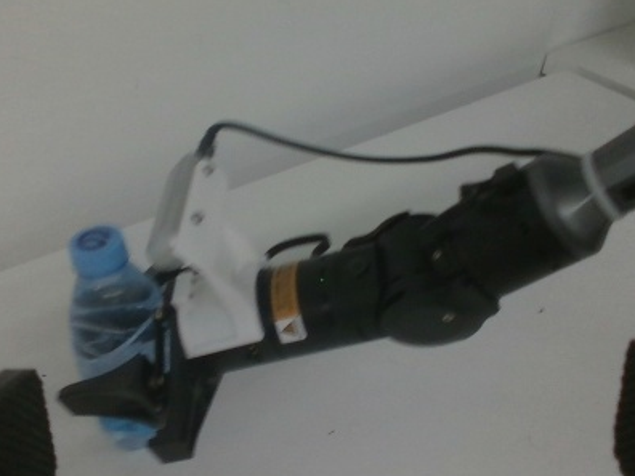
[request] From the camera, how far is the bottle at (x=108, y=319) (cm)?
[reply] 41.7
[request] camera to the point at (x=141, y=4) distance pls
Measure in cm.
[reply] 63.9
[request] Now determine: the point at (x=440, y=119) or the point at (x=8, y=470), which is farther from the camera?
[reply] point at (x=440, y=119)
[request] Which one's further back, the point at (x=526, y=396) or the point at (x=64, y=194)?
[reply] point at (x=64, y=194)
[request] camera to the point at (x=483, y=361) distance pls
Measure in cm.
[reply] 57.1
